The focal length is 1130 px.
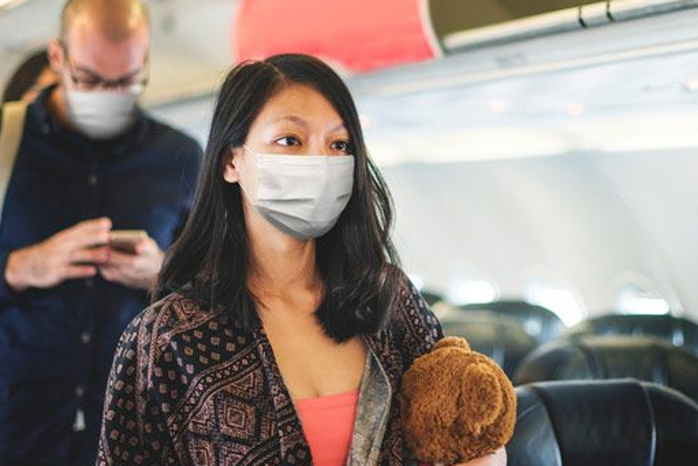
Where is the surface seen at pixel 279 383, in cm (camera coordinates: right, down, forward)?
(-12, 25, 189)

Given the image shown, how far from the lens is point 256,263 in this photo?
206 centimetres

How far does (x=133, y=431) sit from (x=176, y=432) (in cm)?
7

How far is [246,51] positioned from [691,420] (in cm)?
316

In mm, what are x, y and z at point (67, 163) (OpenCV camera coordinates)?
(-749, -185, 2977)

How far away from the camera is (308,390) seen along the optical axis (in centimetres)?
195

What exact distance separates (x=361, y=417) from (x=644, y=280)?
613cm

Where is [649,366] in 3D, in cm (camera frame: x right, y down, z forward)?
(114, 51, 437)

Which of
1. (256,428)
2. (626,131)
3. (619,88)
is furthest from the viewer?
(626,131)

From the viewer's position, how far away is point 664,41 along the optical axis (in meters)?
3.63

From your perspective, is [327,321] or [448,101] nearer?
[327,321]

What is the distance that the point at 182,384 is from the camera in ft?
6.15

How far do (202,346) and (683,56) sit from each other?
2443 mm

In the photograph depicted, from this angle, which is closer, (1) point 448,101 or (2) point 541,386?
(2) point 541,386

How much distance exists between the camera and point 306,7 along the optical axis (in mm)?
4814

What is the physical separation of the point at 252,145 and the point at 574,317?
22.7 feet

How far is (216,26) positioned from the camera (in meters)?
7.33

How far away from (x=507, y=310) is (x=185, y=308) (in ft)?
17.7

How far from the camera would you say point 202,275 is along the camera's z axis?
6.45 feet

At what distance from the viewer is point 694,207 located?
22.7 feet

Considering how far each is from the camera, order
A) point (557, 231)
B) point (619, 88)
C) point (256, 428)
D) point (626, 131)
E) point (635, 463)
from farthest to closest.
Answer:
point (557, 231) → point (626, 131) → point (619, 88) → point (635, 463) → point (256, 428)

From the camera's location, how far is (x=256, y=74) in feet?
6.52
